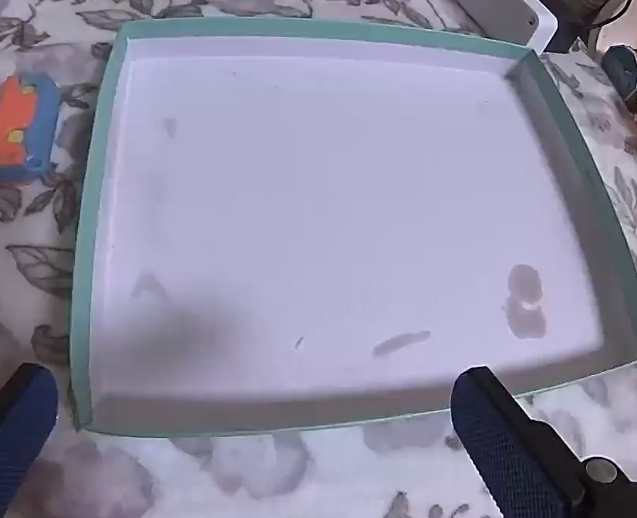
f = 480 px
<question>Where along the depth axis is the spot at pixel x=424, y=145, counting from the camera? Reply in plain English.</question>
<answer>277mm, roughly.</answer>
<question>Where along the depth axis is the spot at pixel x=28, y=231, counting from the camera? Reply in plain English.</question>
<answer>211mm, roughly.</answer>
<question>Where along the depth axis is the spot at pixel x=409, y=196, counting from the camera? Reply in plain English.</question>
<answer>259mm, roughly.</answer>
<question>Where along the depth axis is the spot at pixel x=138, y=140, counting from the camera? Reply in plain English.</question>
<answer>243mm, roughly.</answer>
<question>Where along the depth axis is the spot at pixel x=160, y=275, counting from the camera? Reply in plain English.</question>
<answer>214mm, roughly.</answer>
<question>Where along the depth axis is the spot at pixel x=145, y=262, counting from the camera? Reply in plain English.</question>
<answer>215mm, roughly.</answer>
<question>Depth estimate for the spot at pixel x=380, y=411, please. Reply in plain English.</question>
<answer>The spot at pixel x=380, y=411 sits about 208mm away.</answer>
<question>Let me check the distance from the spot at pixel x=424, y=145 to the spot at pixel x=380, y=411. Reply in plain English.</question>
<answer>Close to 157mm.</answer>
